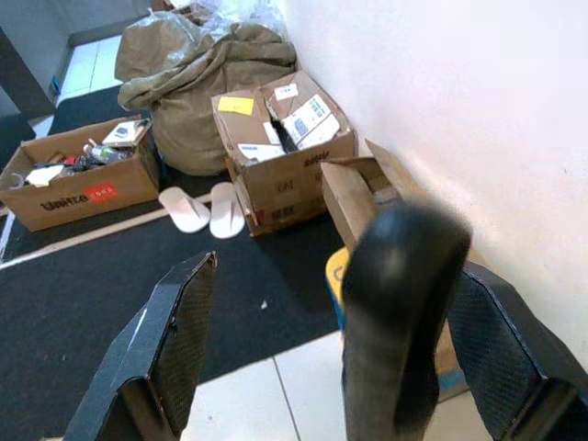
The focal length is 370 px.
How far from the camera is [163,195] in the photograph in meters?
1.227

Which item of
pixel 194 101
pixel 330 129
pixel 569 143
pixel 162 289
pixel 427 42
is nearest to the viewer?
pixel 162 289

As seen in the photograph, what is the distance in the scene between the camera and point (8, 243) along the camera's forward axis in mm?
1186

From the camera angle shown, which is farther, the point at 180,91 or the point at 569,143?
the point at 180,91

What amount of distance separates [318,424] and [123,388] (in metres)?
0.756

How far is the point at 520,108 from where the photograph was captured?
16.49 inches

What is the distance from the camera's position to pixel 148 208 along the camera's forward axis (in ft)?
3.960

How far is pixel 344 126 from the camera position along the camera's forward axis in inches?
34.31

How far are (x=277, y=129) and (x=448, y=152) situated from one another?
529 mm

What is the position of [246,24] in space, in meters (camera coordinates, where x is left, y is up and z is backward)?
(0.142, 0.549, -1.045)

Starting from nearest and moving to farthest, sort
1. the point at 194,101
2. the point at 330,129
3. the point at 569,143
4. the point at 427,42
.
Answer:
1. the point at 569,143
2. the point at 427,42
3. the point at 330,129
4. the point at 194,101

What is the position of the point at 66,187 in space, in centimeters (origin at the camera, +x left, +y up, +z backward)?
(69.9, 9.2, -111.6)

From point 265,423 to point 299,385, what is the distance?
9.6 cm

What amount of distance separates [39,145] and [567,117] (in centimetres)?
147.9

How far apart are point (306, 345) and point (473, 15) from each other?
675 mm

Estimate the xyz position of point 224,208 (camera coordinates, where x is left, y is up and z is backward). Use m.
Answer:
(0.222, 0.030, -1.141)

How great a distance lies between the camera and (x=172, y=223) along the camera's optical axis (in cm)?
113.8

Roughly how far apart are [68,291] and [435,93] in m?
1.031

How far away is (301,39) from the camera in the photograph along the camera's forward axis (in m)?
1.003

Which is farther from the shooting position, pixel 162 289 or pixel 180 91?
pixel 180 91

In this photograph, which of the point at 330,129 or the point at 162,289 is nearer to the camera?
the point at 162,289

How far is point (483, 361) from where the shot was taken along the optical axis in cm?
8.2

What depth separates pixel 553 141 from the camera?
1.296 ft
